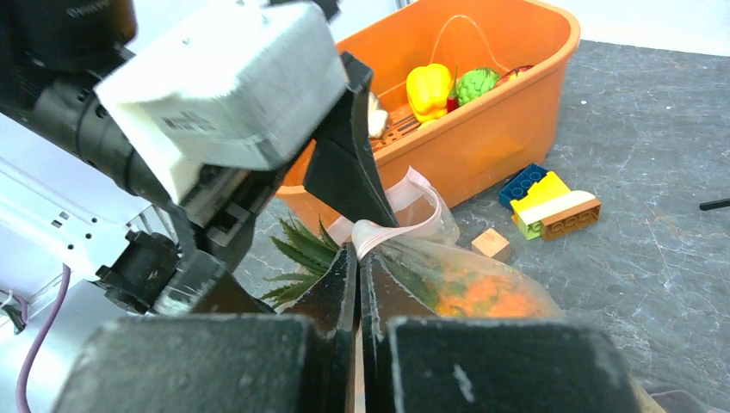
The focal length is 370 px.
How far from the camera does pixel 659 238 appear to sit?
381 mm

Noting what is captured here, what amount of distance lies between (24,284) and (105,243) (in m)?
0.416

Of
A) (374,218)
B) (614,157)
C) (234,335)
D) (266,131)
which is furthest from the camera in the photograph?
(614,157)

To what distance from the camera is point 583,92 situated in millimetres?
549

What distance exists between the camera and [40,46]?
0.128 meters

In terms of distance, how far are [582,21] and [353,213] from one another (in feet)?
2.100

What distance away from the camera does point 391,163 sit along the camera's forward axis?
365 mm

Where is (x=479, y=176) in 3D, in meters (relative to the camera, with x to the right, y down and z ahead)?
(0.137, -0.037, 0.440)

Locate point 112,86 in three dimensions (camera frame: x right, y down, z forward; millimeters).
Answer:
(-67, -32, 99)

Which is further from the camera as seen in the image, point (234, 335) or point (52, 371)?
point (52, 371)

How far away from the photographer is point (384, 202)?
21.8cm

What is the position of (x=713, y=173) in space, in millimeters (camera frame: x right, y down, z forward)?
(385, -38, 406)

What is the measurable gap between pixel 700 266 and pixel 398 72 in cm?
45.2

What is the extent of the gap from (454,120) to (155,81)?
0.979 ft

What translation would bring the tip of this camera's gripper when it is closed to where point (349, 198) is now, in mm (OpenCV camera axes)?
(-6, -22, 75)

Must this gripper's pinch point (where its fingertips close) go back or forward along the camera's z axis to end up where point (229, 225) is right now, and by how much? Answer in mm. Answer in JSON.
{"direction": "forward", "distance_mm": 19}

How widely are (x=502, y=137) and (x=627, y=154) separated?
18.3 cm

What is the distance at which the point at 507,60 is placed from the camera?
52.8 centimetres

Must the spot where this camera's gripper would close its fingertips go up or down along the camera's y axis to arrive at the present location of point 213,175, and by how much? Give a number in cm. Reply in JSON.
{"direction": "up", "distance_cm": 2.8}

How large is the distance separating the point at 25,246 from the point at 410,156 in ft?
2.273

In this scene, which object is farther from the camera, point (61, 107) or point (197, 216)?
point (61, 107)

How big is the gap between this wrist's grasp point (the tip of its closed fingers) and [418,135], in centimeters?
22.4

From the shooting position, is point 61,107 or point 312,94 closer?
point 312,94

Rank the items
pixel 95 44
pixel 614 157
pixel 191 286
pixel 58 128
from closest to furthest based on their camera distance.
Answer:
pixel 191 286 < pixel 95 44 < pixel 58 128 < pixel 614 157

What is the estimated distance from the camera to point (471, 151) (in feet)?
1.311

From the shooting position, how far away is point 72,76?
0.496 ft

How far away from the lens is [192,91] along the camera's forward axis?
0.087 metres
